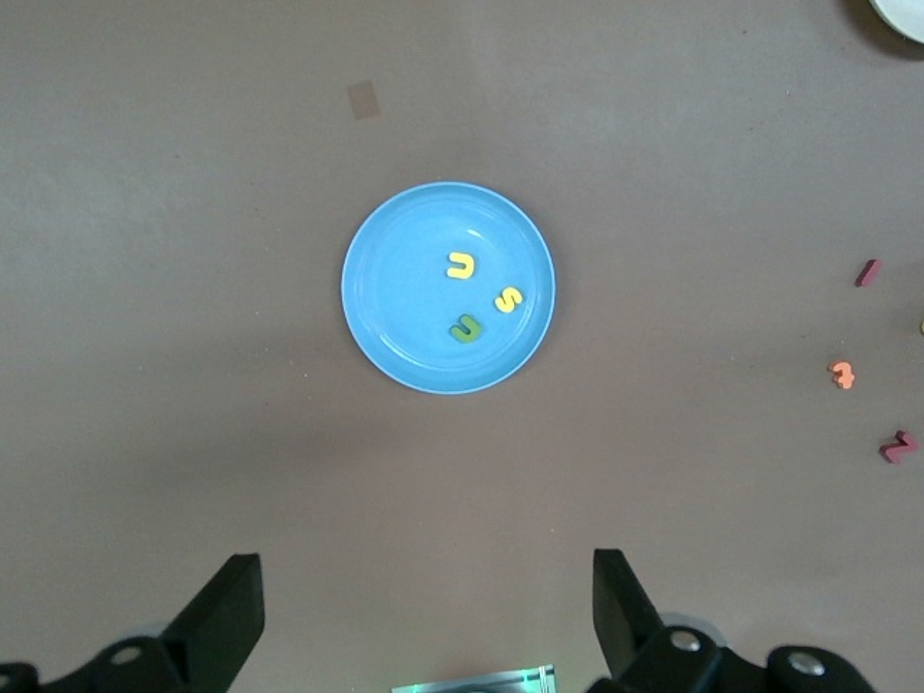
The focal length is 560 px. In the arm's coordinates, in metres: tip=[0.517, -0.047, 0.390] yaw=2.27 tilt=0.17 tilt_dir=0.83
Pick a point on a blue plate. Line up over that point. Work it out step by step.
Blue plate: pixel (443, 324)
Spot straight below the gripper: (445, 313)
Error right in the picture ≈ -0.003 m
Error up in the picture ≈ -0.010 m
Picture right, in the arm's axes = (cos(yaw), sin(yaw)) = (cos(2.27), sin(2.27)) = (-0.644, 0.765)
Picture up, in the arm's axes = (-sin(yaw), cos(yaw)) = (-0.765, -0.644)
Move = error right × picture right + error up × picture up = -0.003 × (-0.644, 0.765) + (-0.010) × (-0.765, -0.644) = (0.010, 0.004) m
Goal = tip + move = (0.517, -0.047) + (0.010, 0.004) = (0.527, -0.043) m
Length of the move = √(0.010² + 0.004²) = 0.011 m
Lined up before moving (within 0.02 m)? 0.011 < 0.02, so yes
